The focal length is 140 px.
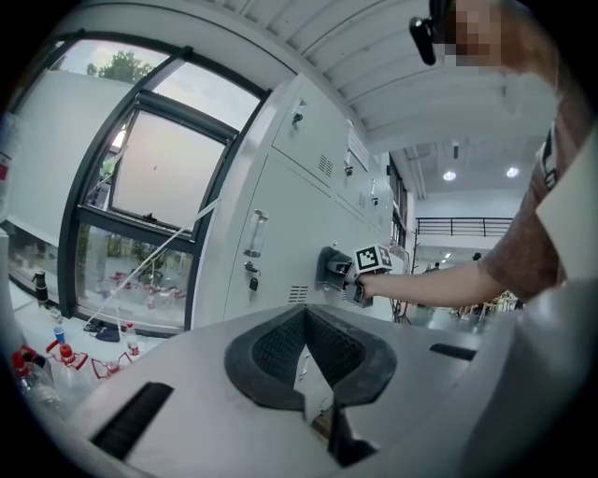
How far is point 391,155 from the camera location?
370.5cm

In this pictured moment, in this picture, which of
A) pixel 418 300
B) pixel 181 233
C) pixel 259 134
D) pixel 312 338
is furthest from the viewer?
pixel 181 233

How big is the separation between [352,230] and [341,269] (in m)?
0.260

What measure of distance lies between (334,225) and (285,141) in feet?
1.067

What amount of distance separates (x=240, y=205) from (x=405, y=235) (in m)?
6.224

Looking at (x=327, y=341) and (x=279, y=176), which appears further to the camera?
(x=279, y=176)

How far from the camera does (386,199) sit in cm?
92.4

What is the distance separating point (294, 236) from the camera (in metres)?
0.392

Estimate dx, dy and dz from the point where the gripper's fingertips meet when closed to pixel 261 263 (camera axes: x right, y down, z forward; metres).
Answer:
(-0.102, 0.010, 0.218)

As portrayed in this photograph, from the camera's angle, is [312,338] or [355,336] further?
[312,338]

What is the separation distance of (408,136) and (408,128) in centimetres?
11.2

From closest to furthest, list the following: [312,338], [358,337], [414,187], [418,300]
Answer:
[358,337] → [312,338] → [418,300] → [414,187]

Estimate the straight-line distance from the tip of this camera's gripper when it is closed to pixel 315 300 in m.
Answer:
0.384

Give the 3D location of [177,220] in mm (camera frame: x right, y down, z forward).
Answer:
(-849, -116, 786)

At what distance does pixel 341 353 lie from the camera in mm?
68

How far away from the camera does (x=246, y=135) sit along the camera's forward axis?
889 millimetres

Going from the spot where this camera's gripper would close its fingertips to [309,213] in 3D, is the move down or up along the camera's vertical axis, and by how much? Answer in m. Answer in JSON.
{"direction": "up", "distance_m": 0.128}

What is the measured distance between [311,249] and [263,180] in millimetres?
244

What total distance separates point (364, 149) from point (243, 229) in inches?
31.16

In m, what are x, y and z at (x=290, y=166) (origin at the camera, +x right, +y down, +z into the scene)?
(-0.029, -0.200, 0.372)

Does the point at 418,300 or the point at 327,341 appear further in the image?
the point at 418,300

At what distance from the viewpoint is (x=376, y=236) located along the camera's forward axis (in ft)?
2.579

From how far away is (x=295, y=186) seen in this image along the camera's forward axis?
387 mm

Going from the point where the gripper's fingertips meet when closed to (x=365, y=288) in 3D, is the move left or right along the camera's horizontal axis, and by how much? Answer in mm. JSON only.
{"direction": "right", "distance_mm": 163}

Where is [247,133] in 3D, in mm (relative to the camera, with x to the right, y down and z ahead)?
(-406, -793, 896)

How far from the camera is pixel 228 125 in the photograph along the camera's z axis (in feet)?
2.709

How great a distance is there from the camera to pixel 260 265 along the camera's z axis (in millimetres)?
327
